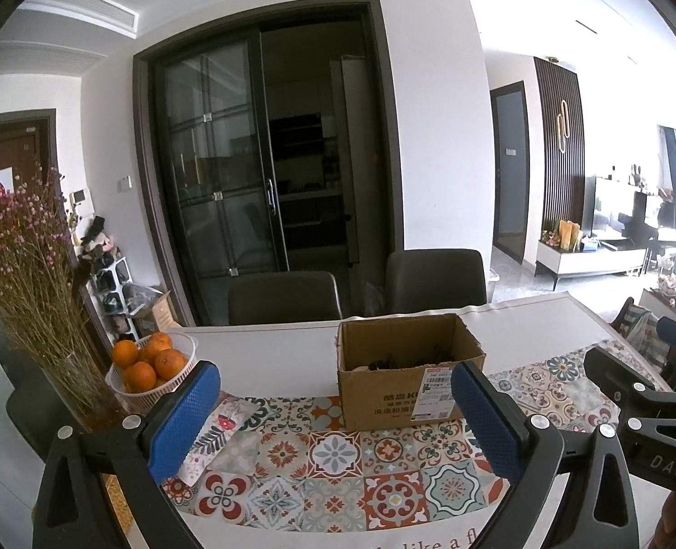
**Question:** Is the tiled-pattern table mat at 339,457 located more distant from the camera compared to the surface at 217,256? Reply YES or NO.
**Answer:** NO

**Question:** For this image, determine the depth of the open cardboard box at 407,375. A rough figure will do.
**Answer:** The open cardboard box at 407,375 sits about 0.4 m away.

**Question:** How far does the camera sit from the floral pouch at 215,434? A rough figure will do.
**Answer:** Maybe 0.4 m.

**Question:** What is the depth value of the surface at 320,174? A rough figure will do.
**Answer:** The surface at 320,174 sits about 3.2 m away.

**Question:** From the camera's point of view, is the surface at 136,104 more than 0.8 m away? Reply YES or NO.
**Answer:** YES

**Question:** Nearer to camera: the surface at 196,138, or the surface at 461,262?
**Answer:** The surface at 461,262 sits closer.

